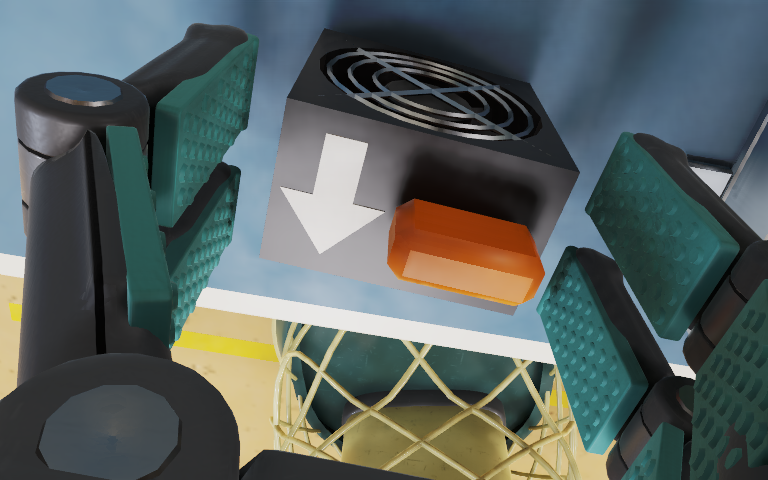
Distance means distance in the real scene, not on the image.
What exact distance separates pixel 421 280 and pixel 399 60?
0.07m

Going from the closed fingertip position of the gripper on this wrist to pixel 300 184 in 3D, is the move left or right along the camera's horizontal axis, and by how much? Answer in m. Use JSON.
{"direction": "left", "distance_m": 0.024}

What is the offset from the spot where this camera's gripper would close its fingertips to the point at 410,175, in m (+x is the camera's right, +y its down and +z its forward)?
(-0.001, -0.008, -0.005)

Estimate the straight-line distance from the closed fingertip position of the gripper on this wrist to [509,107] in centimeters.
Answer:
4.1

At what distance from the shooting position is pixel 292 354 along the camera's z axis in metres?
0.85

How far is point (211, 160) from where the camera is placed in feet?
0.35

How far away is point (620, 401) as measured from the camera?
0.360 ft

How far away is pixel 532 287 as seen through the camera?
4.58 inches

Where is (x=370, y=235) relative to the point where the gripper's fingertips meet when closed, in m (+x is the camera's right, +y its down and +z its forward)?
(-0.009, 0.005, 0.003)

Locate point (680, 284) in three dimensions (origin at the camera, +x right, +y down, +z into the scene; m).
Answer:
(0.048, 0.007, 0.099)

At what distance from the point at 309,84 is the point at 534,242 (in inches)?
2.24

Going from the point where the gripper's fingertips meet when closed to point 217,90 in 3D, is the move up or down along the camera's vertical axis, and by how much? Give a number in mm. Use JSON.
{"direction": "up", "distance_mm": 19}

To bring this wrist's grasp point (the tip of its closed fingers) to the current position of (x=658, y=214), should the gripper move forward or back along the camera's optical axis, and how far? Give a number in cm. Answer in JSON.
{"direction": "back", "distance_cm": 1.9}

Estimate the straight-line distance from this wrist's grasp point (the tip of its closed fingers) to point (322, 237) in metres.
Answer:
0.02

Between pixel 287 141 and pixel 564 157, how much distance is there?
0.06 m

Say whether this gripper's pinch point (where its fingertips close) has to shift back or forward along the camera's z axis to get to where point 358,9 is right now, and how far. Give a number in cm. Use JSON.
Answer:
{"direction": "forward", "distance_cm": 3.5}

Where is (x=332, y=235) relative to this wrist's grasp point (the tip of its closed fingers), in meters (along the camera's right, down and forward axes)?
(-0.018, 0.005, 0.002)

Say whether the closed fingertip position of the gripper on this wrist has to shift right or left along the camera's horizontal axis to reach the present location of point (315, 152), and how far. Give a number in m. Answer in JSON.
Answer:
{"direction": "left", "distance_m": 0.020}

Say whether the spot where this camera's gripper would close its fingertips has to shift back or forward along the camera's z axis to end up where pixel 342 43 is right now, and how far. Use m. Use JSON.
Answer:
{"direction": "forward", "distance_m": 0.030}

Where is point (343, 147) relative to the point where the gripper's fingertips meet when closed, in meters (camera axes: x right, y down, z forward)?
(-0.015, -0.013, -0.008)
